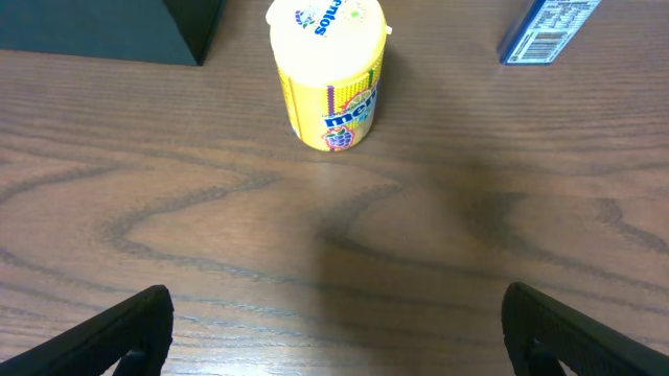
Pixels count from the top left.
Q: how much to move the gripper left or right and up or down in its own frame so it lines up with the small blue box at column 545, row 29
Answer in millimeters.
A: right by 139 / up by 73
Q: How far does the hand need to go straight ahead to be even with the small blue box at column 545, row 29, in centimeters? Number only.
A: 17.3
